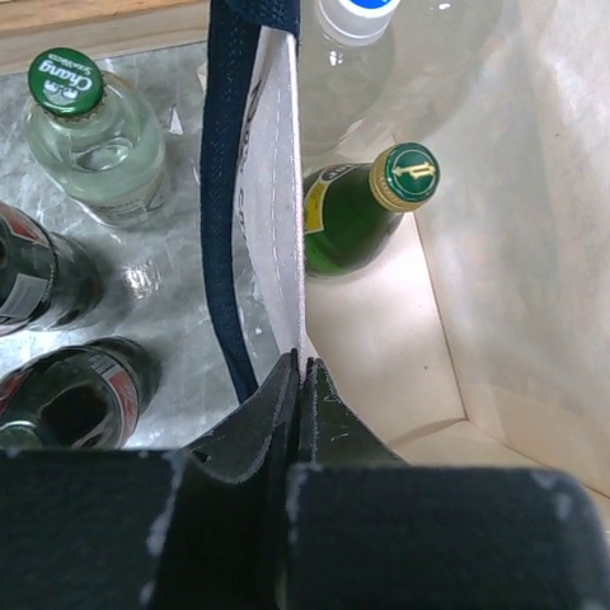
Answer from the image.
the Coca-Cola bottle at [1, 276] forward offset from fingertips along the approach axis: 0.041 m
the Perrier bottle at [357, 203] ahead of fingertips along the gripper's pointing direction: 0.105 m
the Coca-Cola bottle at [1, 276] left-right relation to gripper: Left
the Perrier bottle at [357, 203] offset left or right of the gripper: Right 0.019 m
